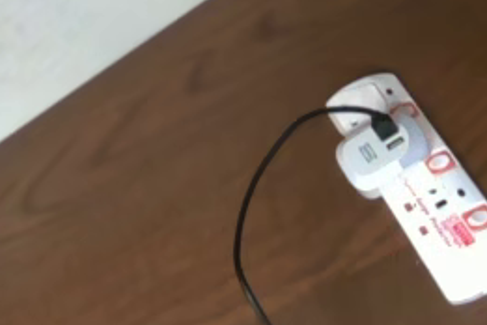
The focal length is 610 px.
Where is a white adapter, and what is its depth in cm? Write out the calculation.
Pixel: (413, 174)
Opposite edges: (405, 233), (472, 183)
Size in the image = √((472 - 405)² + (233 - 183)²) = 84 px
Actual size ≈ 6.6 cm
Distance from the camera = focal length × actual size / size in the image = 610 × 6.6 / 84 = 47.9 cm
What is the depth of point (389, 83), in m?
0.535
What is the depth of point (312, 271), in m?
0.525
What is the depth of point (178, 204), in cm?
60.9
